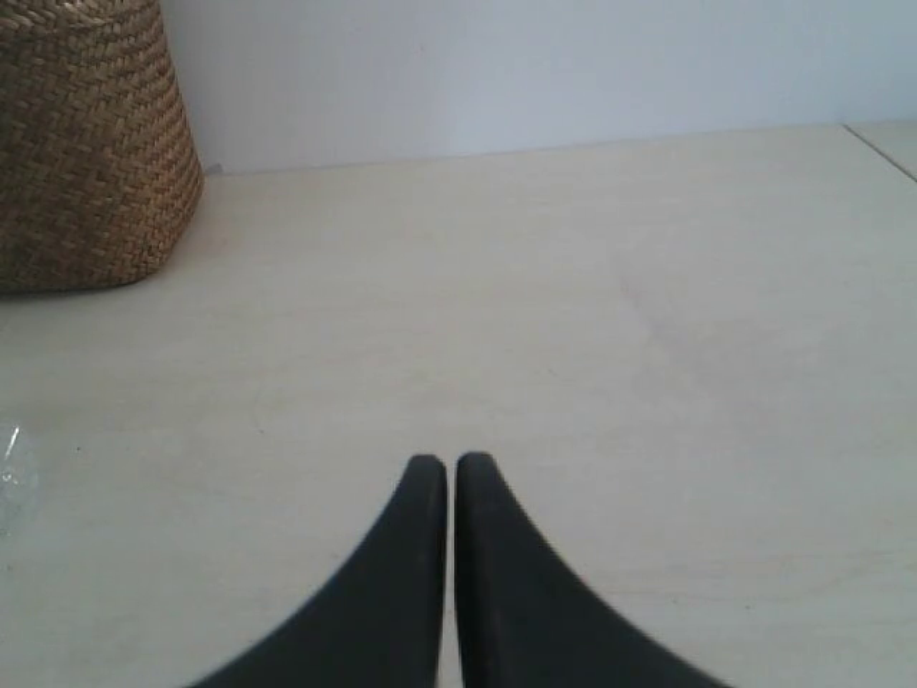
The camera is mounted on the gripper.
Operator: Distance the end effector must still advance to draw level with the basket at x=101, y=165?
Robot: 37.5 cm
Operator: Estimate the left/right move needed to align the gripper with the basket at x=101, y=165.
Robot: left by 22.9 cm
